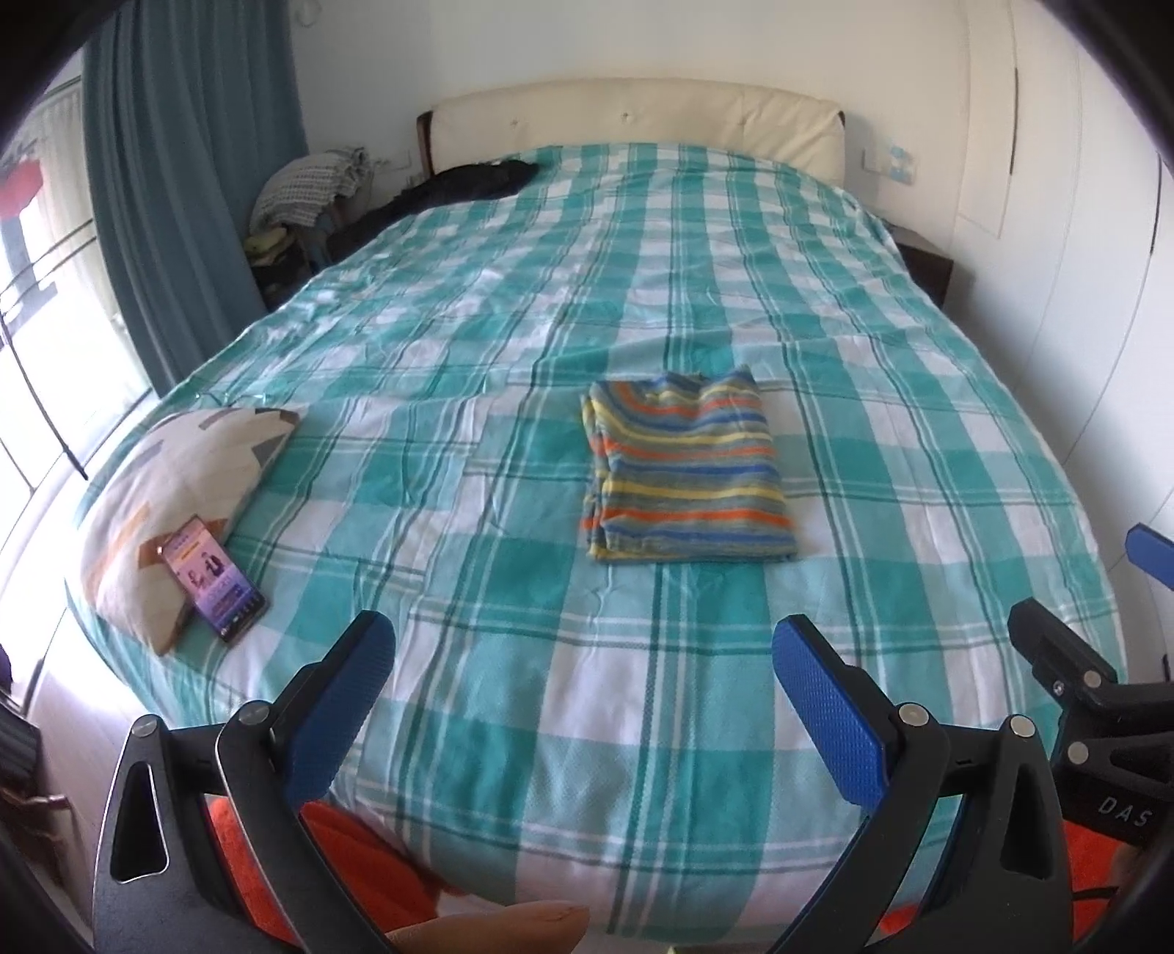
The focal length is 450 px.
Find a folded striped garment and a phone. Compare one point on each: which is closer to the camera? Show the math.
Folded striped garment: pixel (686, 470), depth ~ 43.8 cm
Phone: pixel (213, 577), depth ~ 36.5 cm
Depths: 36.5 < 43.8
Closer: phone
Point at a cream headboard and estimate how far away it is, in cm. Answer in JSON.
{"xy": [631, 118], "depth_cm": 122.0}
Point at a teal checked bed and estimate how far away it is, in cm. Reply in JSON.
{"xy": [513, 698], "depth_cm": 31.1}
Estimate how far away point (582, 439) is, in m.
0.498
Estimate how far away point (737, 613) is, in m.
0.342
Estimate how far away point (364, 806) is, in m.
0.253
